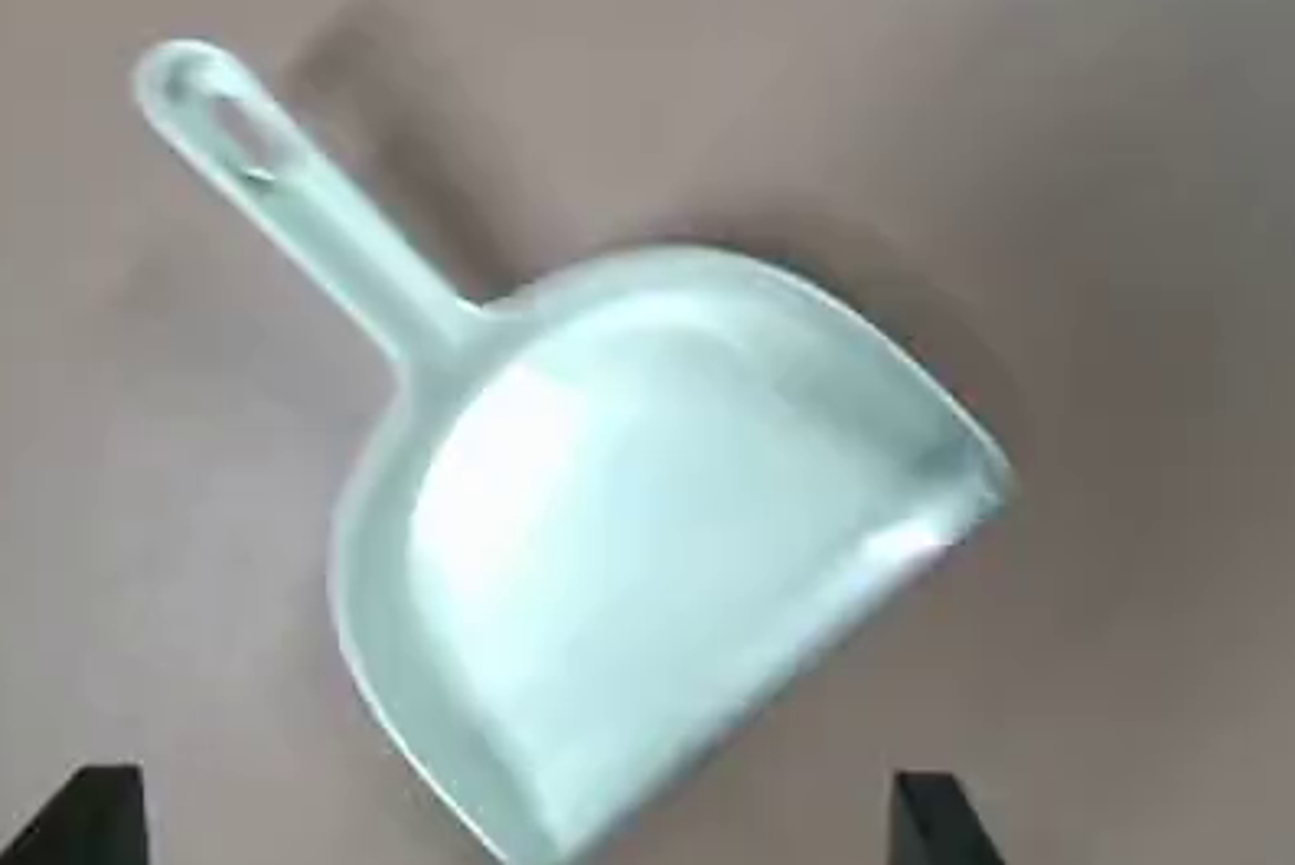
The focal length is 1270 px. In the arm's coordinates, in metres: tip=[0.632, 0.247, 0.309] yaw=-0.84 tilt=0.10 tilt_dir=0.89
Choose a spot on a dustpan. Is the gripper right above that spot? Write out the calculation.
Dustpan: at (624, 530)
Where the gripper would land: (597, 493)
Error right in the image ≈ 0.010 m
Error up in the image ≈ -0.014 m
Image right, in the arm's axes = (cos(yaw), sin(yaw)) = (cos(-0.84), sin(-0.84)) = (0.667, -0.745)
Image up, in the arm's axes = (-sin(yaw), cos(yaw)) = (0.745, 0.667)
Move = error right × image right + error up × image up = 0.010 × (0.667, -0.745) + (-0.014) × (0.745, 0.667) = (-0.004, -0.017) m
Target = tip + move = (0.632, 0.247) + (-0.004, -0.017) = (0.628, 0.230) m
Length of the move = √((-0.004)² + (-0.017)²) = 0.017 m
Lined up (within 0.02 m)? 0.017 < 0.02, so yes
